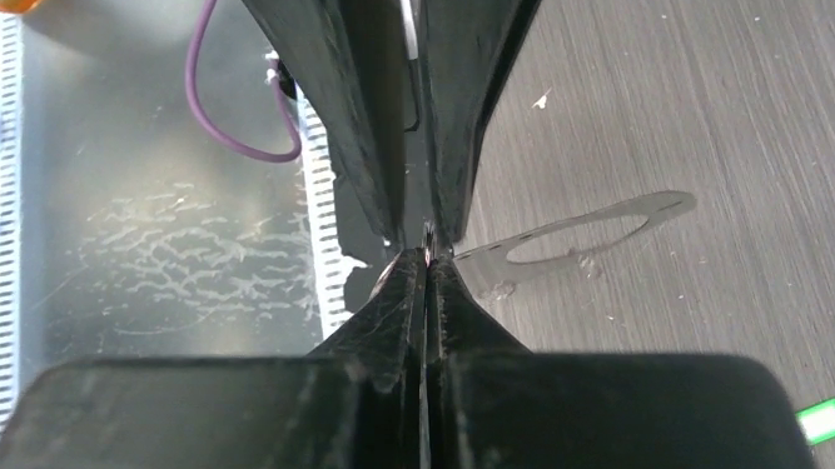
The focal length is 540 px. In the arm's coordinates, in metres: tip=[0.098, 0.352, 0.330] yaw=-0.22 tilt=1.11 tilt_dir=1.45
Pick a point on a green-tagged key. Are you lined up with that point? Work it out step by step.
Green-tagged key: at (829, 418)
Spot straight below the gripper: (512, 305)
Gap right in the image ≈ 0.223 m
Gap up in the image ≈ -0.083 m
Image right, in the arm's axes = (cos(yaw), sin(yaw)) = (cos(-0.22), sin(-0.22)) = (0.976, -0.218)
Image up, in the arm's axes = (-sin(yaw), cos(yaw)) = (0.218, 0.976)
Move = gap right * image right + gap up * image up = 0.223 * (0.976, -0.218) + (-0.083) * (0.218, 0.976) = (0.200, -0.130) m
New position = tip + move = (0.098, 0.352) + (0.200, -0.130) = (0.298, 0.222) m
Length of the move = sqrt(0.200^2 + (-0.130)^2) = 0.239 m
Lined up (within 0.02 m)? 0.239 >= 0.02, so no
